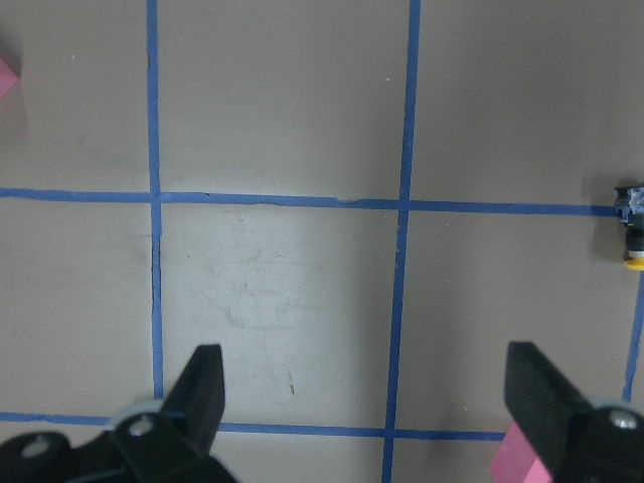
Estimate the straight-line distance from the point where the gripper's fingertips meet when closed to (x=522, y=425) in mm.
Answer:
52

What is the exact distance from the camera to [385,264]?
460 millimetres

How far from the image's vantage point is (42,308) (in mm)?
472

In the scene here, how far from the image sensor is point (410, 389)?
48.1 centimetres

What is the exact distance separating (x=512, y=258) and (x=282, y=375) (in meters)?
0.258

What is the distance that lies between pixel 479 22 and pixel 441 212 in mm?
175

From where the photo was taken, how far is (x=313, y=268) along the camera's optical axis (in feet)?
1.516

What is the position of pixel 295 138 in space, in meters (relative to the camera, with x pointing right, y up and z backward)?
(-0.033, 0.096, -0.442)

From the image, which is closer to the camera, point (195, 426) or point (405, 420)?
point (195, 426)

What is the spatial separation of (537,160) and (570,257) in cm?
10.0

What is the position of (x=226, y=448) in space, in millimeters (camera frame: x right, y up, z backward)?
(-109, -219, -495)

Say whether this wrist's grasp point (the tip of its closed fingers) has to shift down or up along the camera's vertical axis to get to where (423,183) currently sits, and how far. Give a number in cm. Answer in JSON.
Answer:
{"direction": "up", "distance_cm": 9.2}

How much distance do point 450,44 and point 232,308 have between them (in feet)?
1.061

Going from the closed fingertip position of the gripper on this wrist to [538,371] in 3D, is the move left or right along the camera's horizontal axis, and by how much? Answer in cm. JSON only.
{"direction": "right", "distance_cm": 4.3}

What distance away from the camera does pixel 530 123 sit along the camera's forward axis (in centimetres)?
43.7

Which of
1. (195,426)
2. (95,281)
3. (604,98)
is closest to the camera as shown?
(195,426)

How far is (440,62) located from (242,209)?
0.752ft

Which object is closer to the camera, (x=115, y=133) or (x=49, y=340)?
(x=115, y=133)

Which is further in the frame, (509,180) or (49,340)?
(49,340)

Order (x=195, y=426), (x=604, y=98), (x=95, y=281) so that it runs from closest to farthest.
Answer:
(x=195, y=426), (x=604, y=98), (x=95, y=281)

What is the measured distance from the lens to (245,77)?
17.10 inches

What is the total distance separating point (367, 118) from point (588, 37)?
0.210 metres

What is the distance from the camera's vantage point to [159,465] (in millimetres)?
85

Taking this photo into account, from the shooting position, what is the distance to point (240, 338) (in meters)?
0.475

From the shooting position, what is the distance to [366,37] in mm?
427

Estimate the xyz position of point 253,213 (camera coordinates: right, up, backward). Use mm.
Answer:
(-74, 25, -454)

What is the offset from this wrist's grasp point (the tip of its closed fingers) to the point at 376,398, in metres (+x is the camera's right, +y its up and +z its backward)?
(0.036, -0.124, -0.324)
